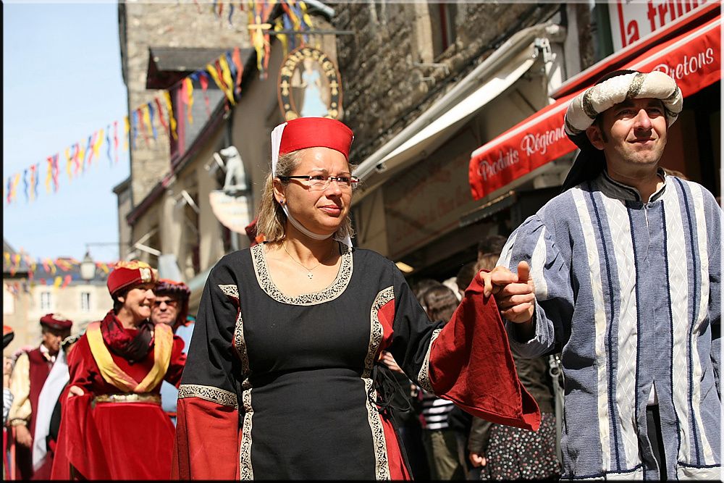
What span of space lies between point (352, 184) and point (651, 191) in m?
1.04

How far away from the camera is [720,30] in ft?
17.5

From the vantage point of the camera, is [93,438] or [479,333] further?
[93,438]

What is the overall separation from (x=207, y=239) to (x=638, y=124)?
2020cm

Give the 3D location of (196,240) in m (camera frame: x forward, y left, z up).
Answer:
(25.48, 4.12, 0.04)

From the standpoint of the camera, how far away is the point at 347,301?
11.4 ft

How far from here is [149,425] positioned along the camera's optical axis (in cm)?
636

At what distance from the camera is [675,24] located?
20.9 ft

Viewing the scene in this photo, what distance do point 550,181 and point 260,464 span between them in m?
6.25

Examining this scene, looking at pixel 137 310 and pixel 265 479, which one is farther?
pixel 137 310

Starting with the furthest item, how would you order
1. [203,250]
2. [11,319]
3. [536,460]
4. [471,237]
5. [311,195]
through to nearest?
[11,319] > [203,250] > [471,237] > [536,460] > [311,195]

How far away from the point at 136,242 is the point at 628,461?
96.5 ft

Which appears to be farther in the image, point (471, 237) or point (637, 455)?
point (471, 237)

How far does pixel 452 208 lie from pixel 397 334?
8254 mm

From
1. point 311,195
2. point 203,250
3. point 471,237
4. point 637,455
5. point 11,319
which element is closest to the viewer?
point 637,455

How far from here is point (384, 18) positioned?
13.7 meters

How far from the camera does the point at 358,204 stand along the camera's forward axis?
15.9 meters

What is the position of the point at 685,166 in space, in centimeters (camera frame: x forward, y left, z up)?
(748, -237, 54)

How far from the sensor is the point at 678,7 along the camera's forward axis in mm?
7145

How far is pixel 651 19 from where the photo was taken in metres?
7.58

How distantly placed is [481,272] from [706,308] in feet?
2.30

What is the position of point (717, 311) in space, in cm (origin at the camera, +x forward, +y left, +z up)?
(317, -110, -22)

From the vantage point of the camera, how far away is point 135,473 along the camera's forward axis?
246 inches
